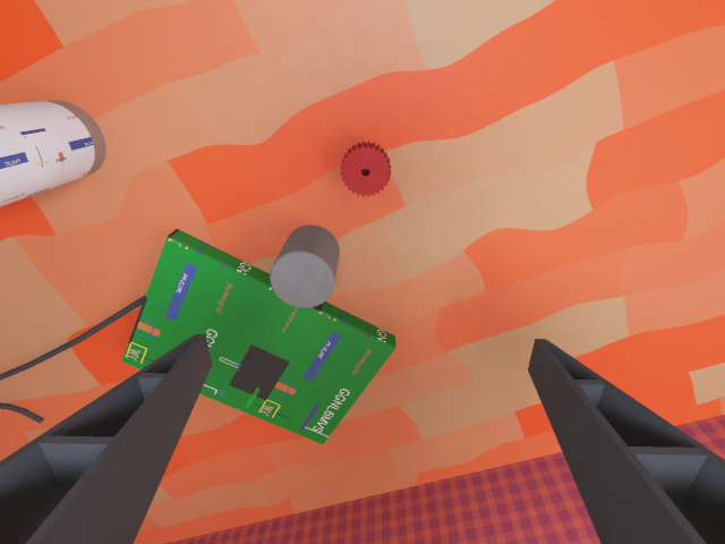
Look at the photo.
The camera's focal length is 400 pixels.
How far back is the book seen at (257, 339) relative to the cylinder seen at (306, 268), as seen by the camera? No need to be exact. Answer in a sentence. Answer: The distance from the camera to the book seen at (257, 339) minus the distance to the cylinder seen at (306, 268) comes out to 8 cm.
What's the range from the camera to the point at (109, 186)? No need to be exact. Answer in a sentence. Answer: The estimated depth of the point at (109, 186) from the camera is 34 cm.
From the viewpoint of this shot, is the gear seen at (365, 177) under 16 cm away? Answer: no
